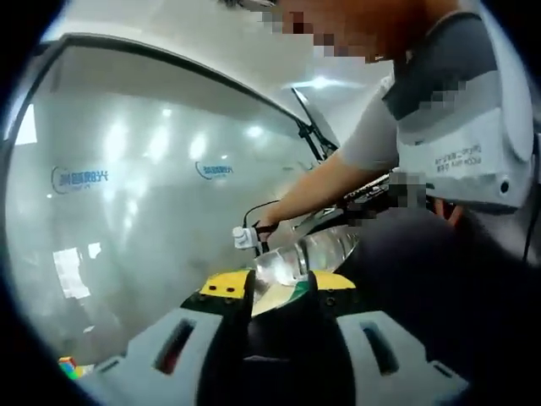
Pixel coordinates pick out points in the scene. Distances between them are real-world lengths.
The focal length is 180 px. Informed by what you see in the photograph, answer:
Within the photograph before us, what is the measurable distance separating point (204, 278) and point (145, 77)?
1151 mm

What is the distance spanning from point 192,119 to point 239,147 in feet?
1.187

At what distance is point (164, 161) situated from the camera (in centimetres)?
62.5

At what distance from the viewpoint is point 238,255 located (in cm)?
72.1

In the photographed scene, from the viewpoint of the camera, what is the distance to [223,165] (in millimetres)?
919

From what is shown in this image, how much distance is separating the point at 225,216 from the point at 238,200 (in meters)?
0.140

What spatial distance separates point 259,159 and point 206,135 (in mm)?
427

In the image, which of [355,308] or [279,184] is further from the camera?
[279,184]

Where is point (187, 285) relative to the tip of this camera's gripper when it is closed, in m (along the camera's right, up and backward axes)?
(-0.287, -0.234, -0.356)

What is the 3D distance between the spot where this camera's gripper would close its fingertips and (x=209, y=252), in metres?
0.572

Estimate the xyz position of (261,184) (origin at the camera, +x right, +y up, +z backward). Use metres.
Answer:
(-0.090, 0.082, -1.113)

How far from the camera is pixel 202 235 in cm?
62.9

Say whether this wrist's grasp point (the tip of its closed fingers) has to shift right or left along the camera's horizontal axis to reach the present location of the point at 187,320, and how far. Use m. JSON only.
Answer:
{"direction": "left", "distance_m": 0.034}

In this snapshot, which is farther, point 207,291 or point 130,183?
point 130,183

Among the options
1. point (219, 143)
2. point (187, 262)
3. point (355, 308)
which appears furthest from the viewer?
point (219, 143)

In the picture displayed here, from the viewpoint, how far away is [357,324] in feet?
0.171

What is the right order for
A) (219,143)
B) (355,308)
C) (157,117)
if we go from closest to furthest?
(355,308), (157,117), (219,143)

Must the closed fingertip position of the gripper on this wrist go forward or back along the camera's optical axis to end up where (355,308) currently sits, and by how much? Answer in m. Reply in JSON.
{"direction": "back", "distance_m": 0.061}

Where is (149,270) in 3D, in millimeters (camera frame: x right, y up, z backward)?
(-381, -217, -405)

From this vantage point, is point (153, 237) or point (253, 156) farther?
point (253, 156)

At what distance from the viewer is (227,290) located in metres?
0.082

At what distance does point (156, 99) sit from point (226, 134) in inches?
20.16

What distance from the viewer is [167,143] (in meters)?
0.675

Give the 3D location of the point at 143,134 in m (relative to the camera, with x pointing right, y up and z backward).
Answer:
(-0.573, 0.275, -0.578)

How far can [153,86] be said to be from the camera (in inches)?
27.74

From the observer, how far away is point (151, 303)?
35.6 cm

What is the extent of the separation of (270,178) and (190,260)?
81.6cm
